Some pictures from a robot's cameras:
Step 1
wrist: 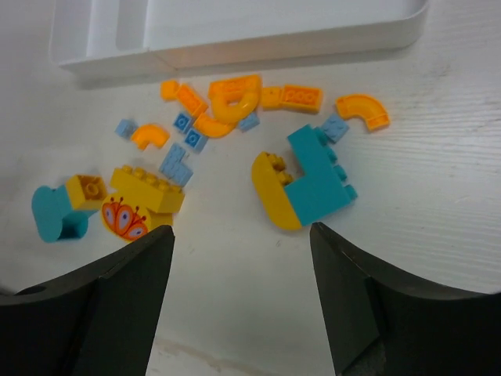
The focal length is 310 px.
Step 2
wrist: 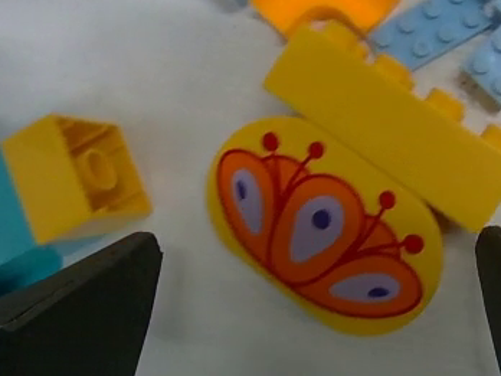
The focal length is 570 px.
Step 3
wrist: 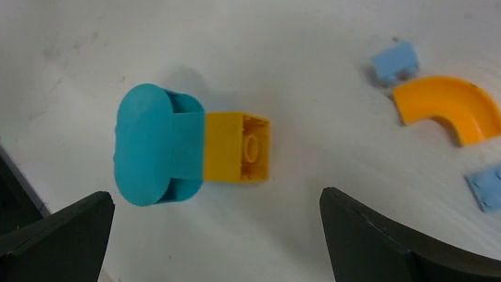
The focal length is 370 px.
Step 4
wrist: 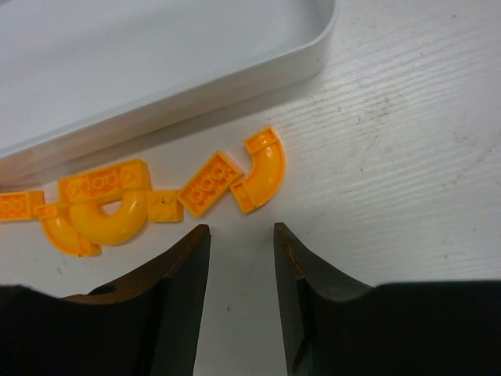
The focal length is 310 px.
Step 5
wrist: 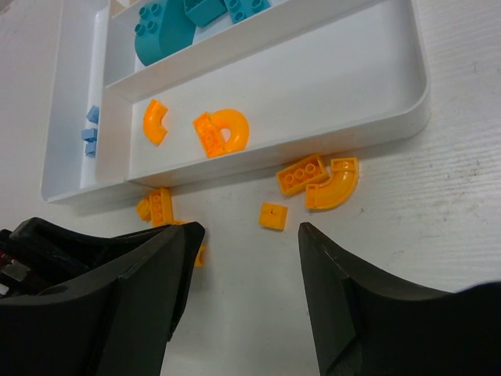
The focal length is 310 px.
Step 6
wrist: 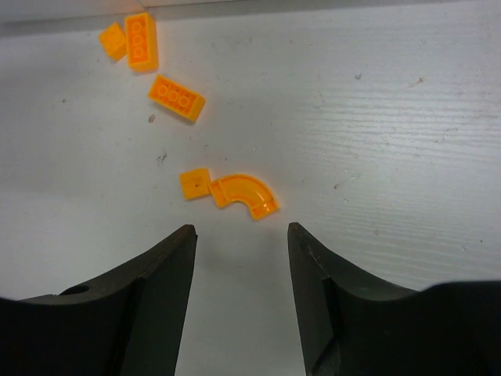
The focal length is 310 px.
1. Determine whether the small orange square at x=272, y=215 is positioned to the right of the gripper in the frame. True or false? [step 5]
True
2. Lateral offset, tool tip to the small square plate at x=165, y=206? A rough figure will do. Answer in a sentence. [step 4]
Compared with the fingertips, the small square plate at x=165, y=206 sits off to the side by 4 centimeters to the left.
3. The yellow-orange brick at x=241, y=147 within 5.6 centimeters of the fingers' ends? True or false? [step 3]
True
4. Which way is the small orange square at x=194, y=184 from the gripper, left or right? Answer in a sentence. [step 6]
In the photo, the small orange square at x=194, y=184 is found to the left of the gripper.
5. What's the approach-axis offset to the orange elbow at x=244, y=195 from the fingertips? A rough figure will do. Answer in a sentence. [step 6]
The approach-axis offset between the TCP and the orange elbow at x=244, y=195 is 3 centimeters.
